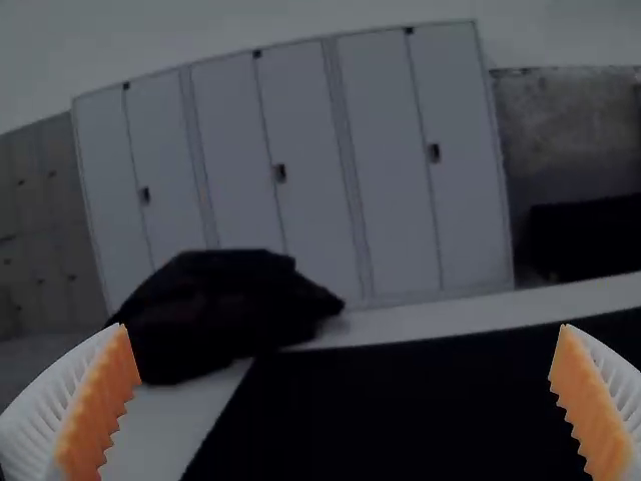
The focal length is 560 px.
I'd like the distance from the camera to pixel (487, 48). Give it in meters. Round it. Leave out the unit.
3.8
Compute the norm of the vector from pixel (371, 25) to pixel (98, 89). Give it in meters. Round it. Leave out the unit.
2.1
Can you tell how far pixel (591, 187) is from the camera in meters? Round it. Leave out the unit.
4.0
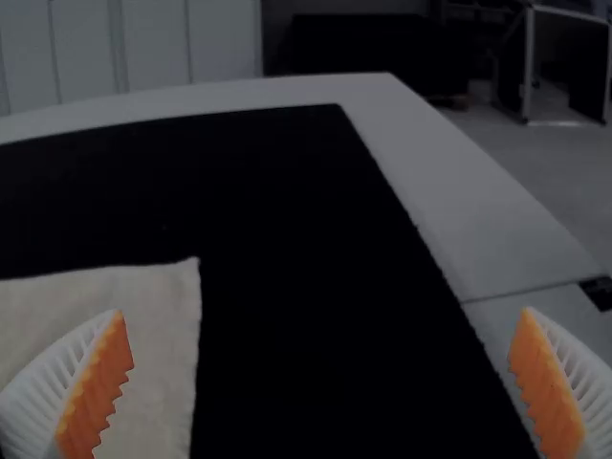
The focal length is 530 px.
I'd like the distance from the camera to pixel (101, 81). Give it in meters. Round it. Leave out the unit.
3.3
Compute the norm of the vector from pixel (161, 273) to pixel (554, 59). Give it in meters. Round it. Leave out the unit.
3.4
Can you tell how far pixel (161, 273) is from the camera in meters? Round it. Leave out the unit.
0.5
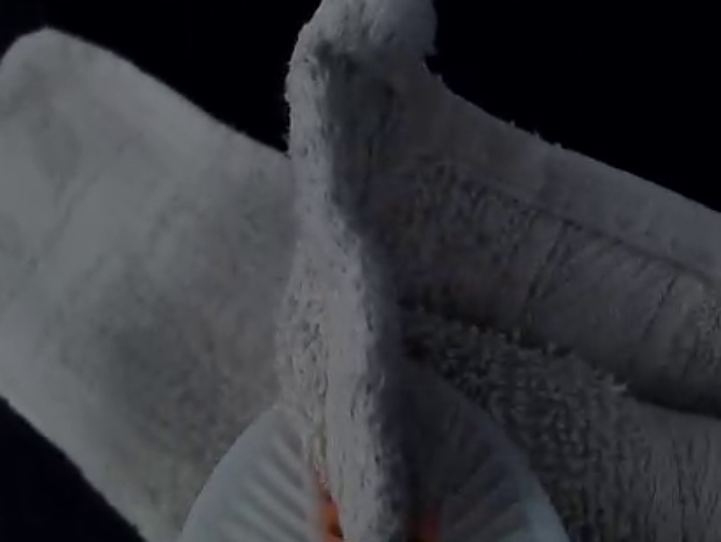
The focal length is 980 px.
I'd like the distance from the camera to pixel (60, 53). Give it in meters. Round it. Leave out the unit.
0.3
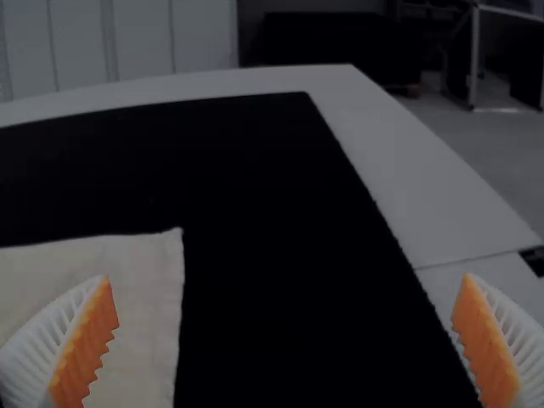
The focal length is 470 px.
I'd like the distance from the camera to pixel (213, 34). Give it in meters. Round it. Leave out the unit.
3.3
